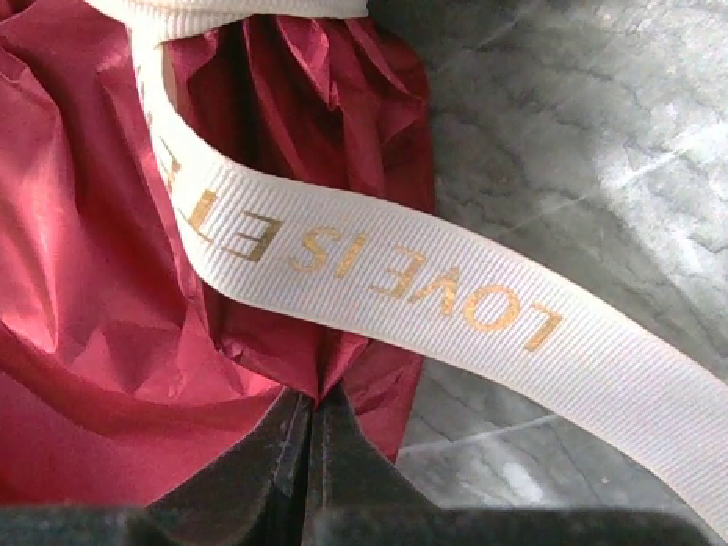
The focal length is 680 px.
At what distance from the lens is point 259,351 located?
11.5cm

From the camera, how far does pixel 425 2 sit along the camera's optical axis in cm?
13.6

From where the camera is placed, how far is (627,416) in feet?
0.403

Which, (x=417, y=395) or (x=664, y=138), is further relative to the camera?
(x=417, y=395)

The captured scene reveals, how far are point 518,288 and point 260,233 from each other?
0.044 metres

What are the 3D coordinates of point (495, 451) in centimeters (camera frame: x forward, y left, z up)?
(15.3, -3.0, -4.0)

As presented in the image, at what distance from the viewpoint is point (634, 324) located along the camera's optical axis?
0.117 m

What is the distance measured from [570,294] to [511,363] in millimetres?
17

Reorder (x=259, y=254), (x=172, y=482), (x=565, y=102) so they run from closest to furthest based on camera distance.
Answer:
(x=259, y=254) → (x=565, y=102) → (x=172, y=482)

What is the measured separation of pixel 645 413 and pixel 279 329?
67 mm

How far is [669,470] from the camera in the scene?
0.125 m

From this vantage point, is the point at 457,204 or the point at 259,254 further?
the point at 457,204

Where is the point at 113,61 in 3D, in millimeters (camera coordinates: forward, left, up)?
(124, 46, 38)

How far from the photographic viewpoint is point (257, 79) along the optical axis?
97 millimetres

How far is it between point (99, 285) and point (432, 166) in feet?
0.237

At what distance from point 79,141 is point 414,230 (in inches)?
2.77

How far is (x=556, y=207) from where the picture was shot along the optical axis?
0.426ft

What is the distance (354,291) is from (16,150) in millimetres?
80

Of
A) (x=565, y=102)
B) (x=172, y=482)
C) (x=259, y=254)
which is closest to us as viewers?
(x=259, y=254)

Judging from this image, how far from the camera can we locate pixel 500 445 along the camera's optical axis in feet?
0.497

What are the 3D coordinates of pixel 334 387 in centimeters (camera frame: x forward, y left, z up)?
(12.6, 0.6, -2.1)

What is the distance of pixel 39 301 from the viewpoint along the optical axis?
14.3 centimetres
